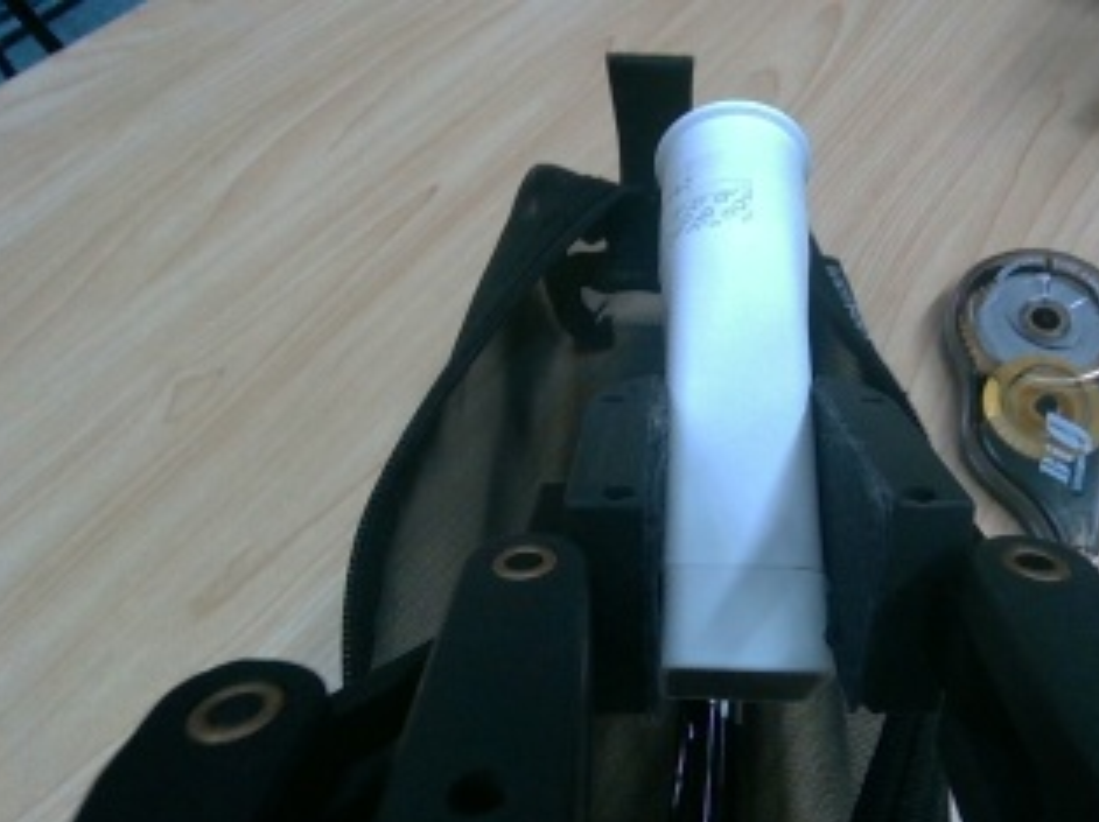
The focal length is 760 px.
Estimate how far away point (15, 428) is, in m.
0.222
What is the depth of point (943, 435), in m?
0.204
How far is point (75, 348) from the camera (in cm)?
23.5
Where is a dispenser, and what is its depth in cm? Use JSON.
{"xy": [1048, 390], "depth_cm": 19.5}
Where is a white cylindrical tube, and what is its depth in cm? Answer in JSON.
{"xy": [729, 369], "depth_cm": 10.8}
